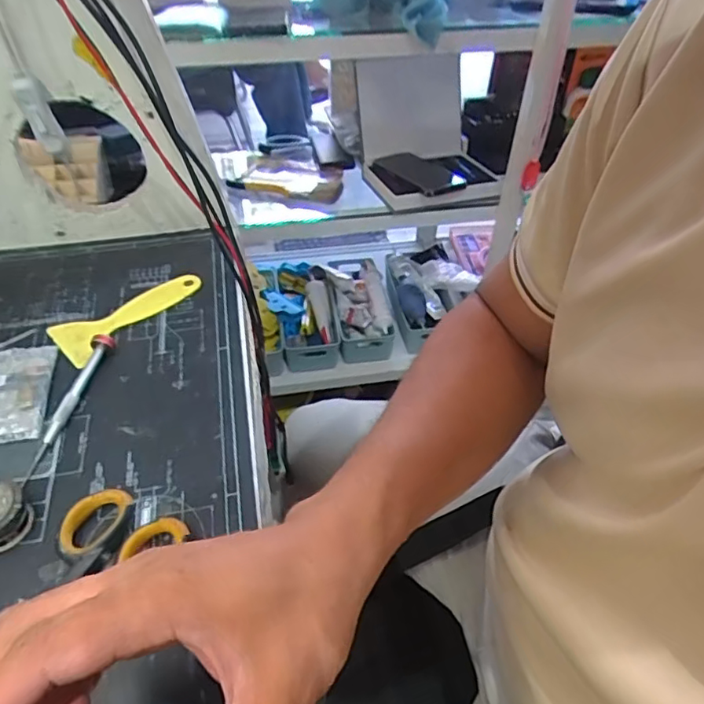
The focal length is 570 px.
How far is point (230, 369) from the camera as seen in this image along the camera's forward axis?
0.435 meters

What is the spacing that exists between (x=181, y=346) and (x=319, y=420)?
0.268 meters

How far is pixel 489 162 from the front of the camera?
104.2cm

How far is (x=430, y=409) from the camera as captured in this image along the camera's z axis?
0.333 meters

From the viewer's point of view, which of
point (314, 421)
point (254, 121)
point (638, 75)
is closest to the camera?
point (638, 75)

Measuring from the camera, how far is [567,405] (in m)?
0.303

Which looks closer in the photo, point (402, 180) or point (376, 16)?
point (376, 16)

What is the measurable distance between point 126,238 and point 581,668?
0.488 meters

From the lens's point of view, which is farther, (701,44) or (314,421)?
(314,421)

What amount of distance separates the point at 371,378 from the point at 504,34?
0.598 meters

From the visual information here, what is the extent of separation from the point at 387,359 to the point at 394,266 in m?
0.186

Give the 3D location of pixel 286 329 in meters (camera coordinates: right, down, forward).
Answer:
(-0.122, -0.042, 1.060)

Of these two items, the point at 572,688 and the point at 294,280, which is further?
the point at 294,280

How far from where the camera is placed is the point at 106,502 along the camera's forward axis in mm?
343

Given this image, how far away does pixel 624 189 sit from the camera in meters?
0.248

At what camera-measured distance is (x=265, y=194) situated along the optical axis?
94.0cm

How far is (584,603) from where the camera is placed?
0.899 feet

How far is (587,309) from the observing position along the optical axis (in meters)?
0.274

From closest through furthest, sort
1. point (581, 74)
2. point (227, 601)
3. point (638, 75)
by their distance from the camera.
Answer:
1. point (227, 601)
2. point (638, 75)
3. point (581, 74)

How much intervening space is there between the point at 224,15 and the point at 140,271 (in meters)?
0.448

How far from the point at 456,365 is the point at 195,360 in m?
0.202

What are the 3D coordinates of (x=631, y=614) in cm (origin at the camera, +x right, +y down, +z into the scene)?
(12.1, 11.3, 24.7)

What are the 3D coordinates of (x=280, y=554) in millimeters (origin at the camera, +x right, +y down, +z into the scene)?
(-29, 81, 229)
